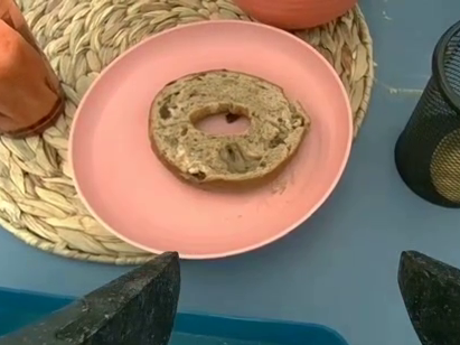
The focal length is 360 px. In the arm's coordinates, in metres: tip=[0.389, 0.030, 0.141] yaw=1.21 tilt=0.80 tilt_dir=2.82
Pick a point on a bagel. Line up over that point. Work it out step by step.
Bagel: pixel (208, 158)
Going straight down, the gripper lands at: (289, 328)
Error right in the image ≈ -0.052 m
Error up in the image ≈ 0.101 m
Image right, in the arm's axes = (cos(yaw), sin(yaw)) = (cos(1.21), sin(1.21)) = (0.353, 0.936)
Image up, in the arm's axes = (-sin(yaw), cos(yaw)) = (-0.936, 0.353)
Move = error right × image right + error up × image up = -0.052 × (0.353, 0.936) + 0.101 × (-0.936, 0.353) = (-0.113, -0.013) m
New position = tip + move = (0.389, 0.030) + (-0.113, -0.013) = (0.276, 0.017) m
Distance to move = √((-0.113)² + (-0.013)²) = 0.114 m
Lined up before the move (within 0.02 m)? 0.114 ≥ 0.02, so no
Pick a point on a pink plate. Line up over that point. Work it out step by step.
Pink plate: pixel (168, 216)
Going straight down, the gripper lands at: (289, 328)
Error right in the image ≈ -0.082 m
Error up in the image ≈ 0.071 m
Image right, in the arm's axes = (cos(yaw), sin(yaw)) = (cos(1.21), sin(1.21)) = (0.353, 0.936)
Image up, in the arm's axes = (-sin(yaw), cos(yaw)) = (-0.936, 0.353)
Move = error right × image right + error up × image up = -0.082 × (0.353, 0.936) + 0.071 × (-0.936, 0.353) = (-0.095, -0.052) m
New position = tip + move = (0.389, 0.030) + (-0.095, -0.052) = (0.294, -0.022) m
Distance to move = √((-0.095)² + (-0.052)²) = 0.108 m
Lined up before the move (within 0.02 m)? 0.108 ≥ 0.02, so no
